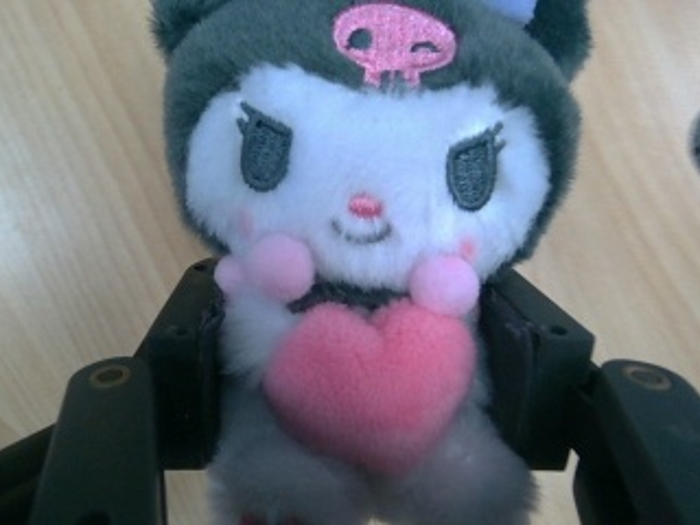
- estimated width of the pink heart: 28 mm.
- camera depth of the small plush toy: 71 mm.
